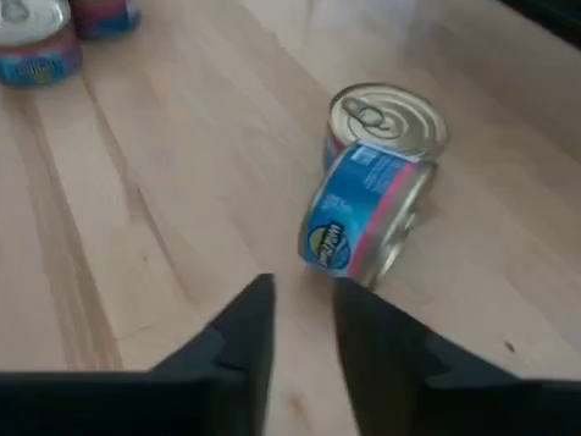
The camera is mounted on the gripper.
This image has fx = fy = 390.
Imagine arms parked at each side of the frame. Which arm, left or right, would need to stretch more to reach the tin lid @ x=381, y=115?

left

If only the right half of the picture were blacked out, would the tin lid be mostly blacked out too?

yes

